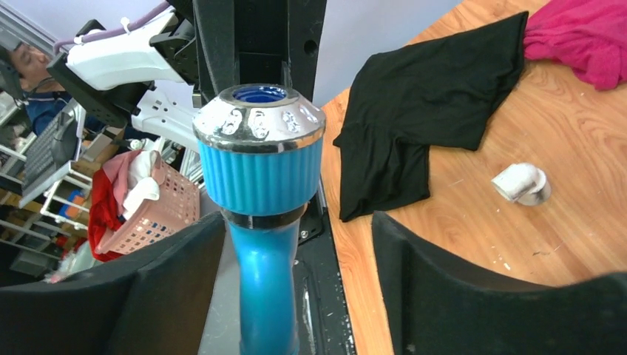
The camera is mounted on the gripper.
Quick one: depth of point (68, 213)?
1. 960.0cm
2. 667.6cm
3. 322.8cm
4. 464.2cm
3
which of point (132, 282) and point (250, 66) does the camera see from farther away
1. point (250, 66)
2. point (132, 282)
1
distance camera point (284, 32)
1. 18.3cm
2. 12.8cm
1
